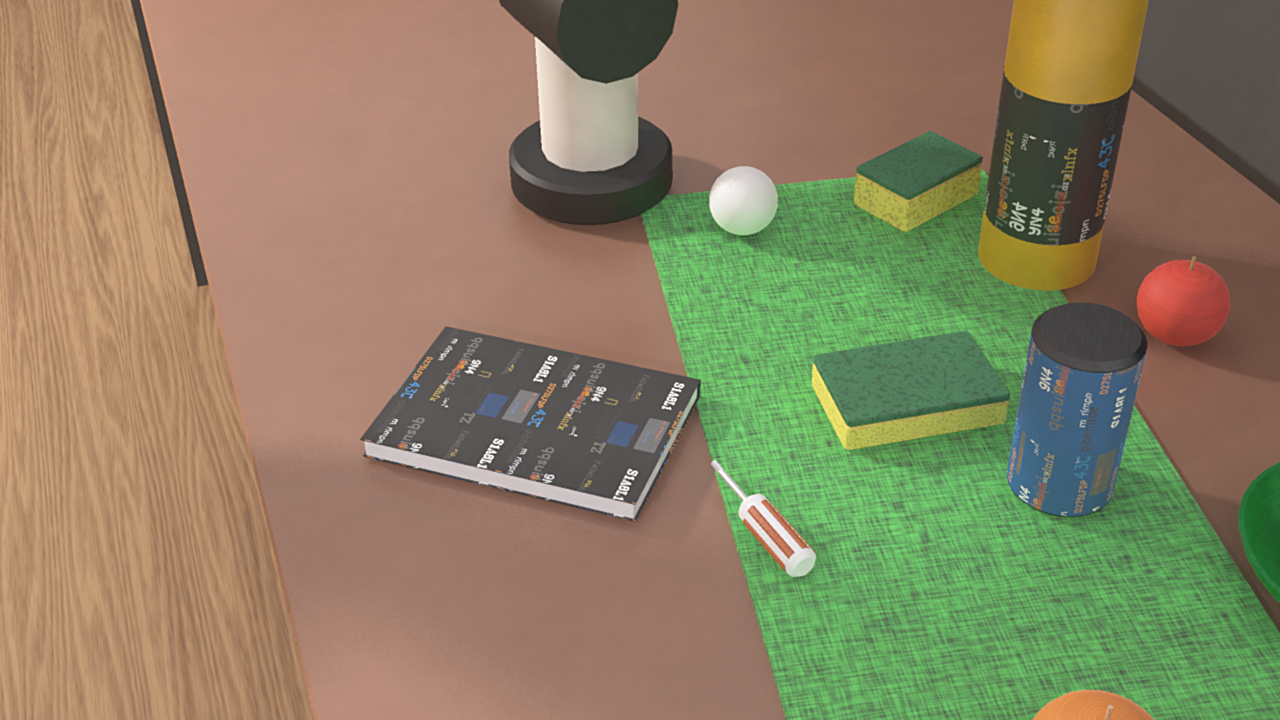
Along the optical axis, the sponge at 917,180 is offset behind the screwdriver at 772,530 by 0.9 feet.
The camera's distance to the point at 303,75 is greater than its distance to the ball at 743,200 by 0.9 feet.
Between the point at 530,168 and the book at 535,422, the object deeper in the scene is the point at 530,168.
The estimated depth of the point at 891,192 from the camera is 3.9 feet.
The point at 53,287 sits 8.1 feet from the camera.
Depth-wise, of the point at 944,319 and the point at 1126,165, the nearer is the point at 944,319.
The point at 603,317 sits 3.7 feet from the camera.
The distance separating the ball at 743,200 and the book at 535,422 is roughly 0.9 feet.
